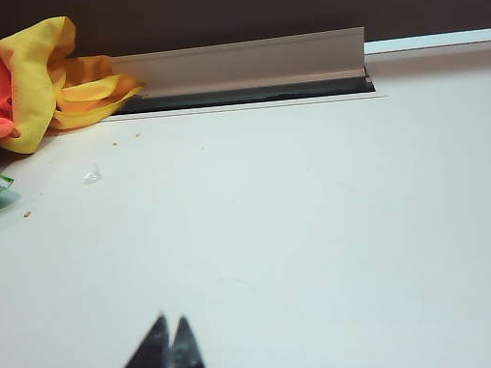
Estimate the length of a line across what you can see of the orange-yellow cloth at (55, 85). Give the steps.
Actual size ≈ 13.8 cm
Edges: (28, 28), (75, 127)
Apparent size = √((75 - 28)² + (127 - 28)²) = 110 px
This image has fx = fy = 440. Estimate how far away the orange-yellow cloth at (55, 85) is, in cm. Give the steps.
Distance = focal length × actual size / apparent size = 440 × 13.8 / 110 = 55.2 cm
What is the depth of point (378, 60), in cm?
62.7
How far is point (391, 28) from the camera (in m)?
0.62
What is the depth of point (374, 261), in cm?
30.3
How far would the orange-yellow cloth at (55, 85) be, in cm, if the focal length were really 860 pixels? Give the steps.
Distance = focal length × actual size / apparent size = 860 × 13.8 / 110 = 107.9 cm
